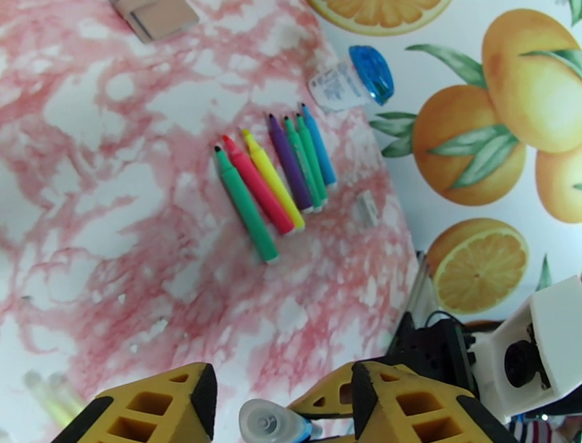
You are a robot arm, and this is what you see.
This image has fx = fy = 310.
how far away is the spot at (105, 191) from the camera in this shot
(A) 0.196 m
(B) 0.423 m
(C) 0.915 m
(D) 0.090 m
A
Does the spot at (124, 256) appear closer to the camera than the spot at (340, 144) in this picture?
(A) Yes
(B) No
A
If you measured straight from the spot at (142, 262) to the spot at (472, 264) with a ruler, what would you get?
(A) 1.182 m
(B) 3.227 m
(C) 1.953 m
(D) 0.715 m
D
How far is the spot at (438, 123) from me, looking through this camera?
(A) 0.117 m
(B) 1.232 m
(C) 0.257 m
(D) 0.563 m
D
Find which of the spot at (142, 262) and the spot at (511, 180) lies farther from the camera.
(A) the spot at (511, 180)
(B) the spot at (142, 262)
A
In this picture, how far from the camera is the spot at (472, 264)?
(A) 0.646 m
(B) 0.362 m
A
